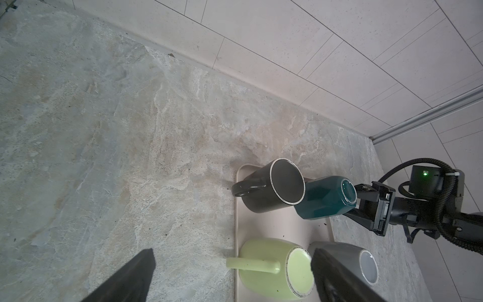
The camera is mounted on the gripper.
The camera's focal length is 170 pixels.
<question>Sliding a ruler held flat across the picture from its top edge downward, which of the handle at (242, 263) or the black mug at (272, 189) does the ruler reach first?</question>
<answer>the black mug</answer>
<question>Would a coin placed midway between the dark teal mug at (331, 194) and the handle be on the right of the handle in the photo?</question>
<answer>yes</answer>
<question>To slide the dark teal mug at (331, 194) until it touches the handle, which way, right or left, must the dark teal mug at (331, 194) be pushed as seen in the image?</question>
<answer>left</answer>
<question>Reading the picture downward from its upper edge, which comes last, the dark teal mug at (331, 194) or the handle?</question>
<answer>the handle</answer>
